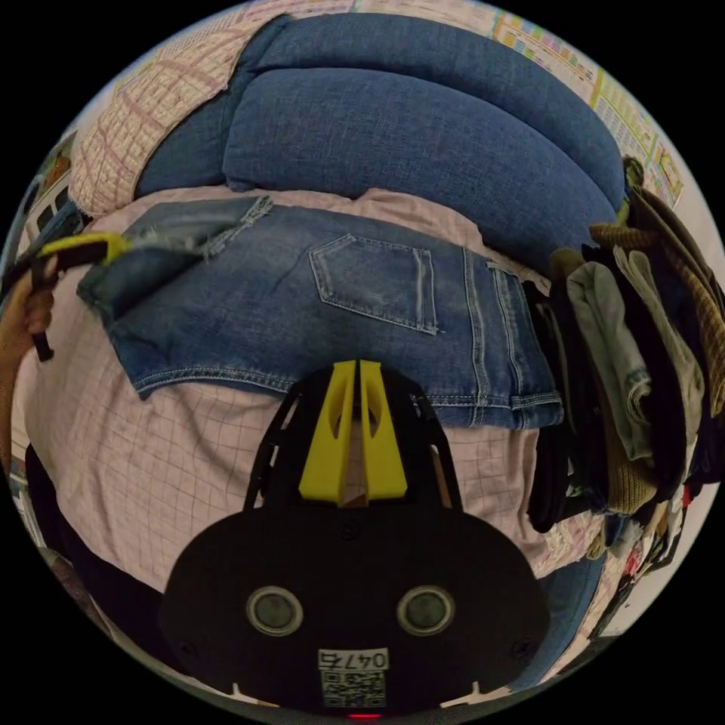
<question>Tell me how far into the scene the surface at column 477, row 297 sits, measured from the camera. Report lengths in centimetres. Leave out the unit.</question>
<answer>32</answer>
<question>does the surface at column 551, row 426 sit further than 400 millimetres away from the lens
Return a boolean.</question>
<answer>False</answer>
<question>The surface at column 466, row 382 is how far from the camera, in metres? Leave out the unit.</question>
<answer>0.25</answer>
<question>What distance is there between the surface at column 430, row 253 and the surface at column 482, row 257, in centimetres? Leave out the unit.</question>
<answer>13</answer>
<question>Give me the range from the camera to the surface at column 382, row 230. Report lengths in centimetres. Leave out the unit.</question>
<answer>36</answer>
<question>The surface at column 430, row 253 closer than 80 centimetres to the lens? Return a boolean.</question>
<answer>True</answer>
